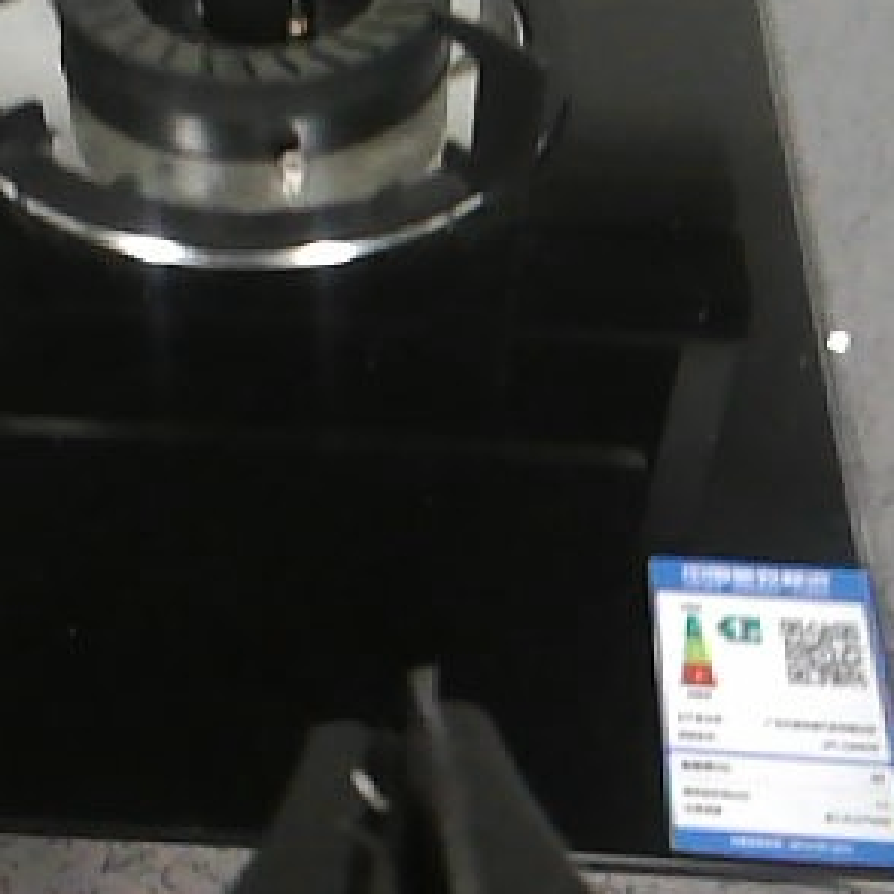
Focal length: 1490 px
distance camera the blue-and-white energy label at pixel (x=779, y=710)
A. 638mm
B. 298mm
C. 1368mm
B
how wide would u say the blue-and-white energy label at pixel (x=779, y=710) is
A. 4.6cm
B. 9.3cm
A
